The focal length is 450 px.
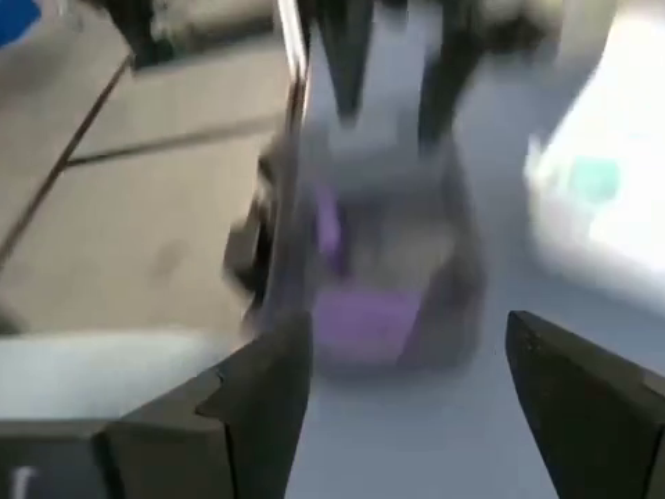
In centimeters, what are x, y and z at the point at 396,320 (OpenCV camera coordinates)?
(4.5, 4.9, 30.5)

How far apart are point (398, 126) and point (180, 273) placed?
134.8 cm

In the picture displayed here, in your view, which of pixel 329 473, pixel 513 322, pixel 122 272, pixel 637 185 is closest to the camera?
pixel 513 322

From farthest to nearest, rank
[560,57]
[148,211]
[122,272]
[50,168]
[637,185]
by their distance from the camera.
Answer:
[50,168] → [148,211] → [122,272] → [560,57] → [637,185]

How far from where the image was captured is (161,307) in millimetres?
1489

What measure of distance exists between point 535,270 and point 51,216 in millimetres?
2132

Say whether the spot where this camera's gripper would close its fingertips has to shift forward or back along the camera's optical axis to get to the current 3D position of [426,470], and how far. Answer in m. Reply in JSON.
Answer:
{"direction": "forward", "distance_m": 0.148}

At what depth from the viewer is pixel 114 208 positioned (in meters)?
1.90

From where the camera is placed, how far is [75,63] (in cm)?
299.6

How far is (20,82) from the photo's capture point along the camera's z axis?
3.02 metres

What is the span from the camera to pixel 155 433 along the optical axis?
42mm

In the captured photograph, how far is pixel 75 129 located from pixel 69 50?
3.652ft

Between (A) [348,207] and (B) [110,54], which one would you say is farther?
(B) [110,54]

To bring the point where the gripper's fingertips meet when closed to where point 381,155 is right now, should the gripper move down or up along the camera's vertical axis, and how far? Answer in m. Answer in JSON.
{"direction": "up", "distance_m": 0.096}

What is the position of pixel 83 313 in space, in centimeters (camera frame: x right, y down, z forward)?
(-83.7, 21.9, 156.6)

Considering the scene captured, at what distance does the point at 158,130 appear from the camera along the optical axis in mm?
2190

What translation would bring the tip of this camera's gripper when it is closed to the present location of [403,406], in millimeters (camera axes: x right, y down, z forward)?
(28, 82, 175)

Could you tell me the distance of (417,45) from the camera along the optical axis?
545 mm

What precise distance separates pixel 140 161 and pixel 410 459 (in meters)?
2.08

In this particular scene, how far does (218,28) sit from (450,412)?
638mm

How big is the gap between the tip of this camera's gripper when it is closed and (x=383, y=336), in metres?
0.20

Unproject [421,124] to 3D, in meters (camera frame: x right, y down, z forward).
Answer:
(0.055, -0.076, 0.270)

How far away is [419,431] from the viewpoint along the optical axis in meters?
0.27

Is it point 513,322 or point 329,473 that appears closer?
point 513,322

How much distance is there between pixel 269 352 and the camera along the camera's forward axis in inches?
3.17

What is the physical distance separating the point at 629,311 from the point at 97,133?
8.357ft

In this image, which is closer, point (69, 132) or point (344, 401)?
point (344, 401)
